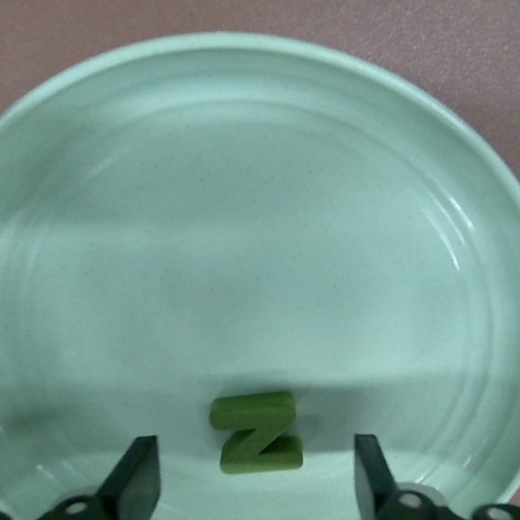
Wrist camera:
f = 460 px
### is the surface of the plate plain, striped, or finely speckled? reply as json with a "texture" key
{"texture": "finely speckled"}

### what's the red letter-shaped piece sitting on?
it's green, not red, and it's on a plate

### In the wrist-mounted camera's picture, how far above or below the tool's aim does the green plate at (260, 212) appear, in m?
0.085 m up relative to the gripper axis.

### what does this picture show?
a green letter-shaped piece that looks like a z or n lies on a pale green plate on a brownish surface, with two dark gripper fingers at the bottom edge.

